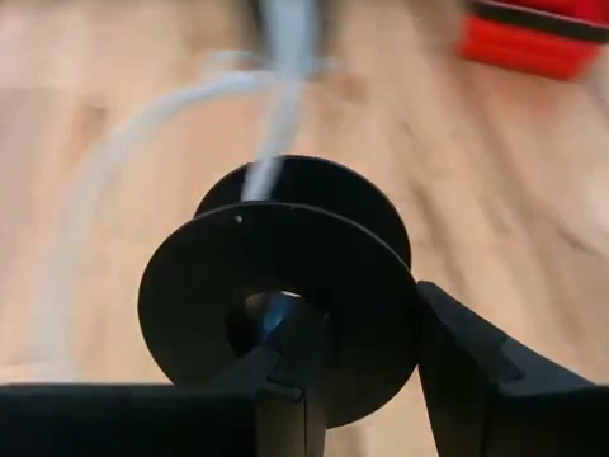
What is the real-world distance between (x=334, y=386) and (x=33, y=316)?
184 mm

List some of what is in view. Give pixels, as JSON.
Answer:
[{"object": "white strand", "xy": [284, 88]}, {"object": "black spool", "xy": [278, 305]}]

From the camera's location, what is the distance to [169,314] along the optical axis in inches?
3.95

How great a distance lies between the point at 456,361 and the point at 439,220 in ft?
0.615

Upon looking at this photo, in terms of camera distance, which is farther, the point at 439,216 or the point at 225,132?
the point at 225,132

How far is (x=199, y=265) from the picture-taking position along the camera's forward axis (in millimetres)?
95

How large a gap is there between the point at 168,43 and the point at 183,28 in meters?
0.022

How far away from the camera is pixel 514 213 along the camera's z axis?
25.0 centimetres

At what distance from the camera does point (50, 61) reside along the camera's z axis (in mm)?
311

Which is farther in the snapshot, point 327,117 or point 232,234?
point 327,117

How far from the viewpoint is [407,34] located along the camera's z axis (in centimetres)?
33.7

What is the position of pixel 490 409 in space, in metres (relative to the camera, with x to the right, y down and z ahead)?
(0.028, 0.027, 0.059)

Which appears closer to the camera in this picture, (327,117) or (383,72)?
(327,117)

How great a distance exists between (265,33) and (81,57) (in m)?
0.137

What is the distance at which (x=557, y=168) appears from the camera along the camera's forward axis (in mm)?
268

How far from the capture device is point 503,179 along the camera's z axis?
0.862ft

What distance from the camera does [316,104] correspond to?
0.965ft

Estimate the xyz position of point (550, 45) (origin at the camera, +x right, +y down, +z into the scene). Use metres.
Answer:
(0.185, -0.138, 0.295)
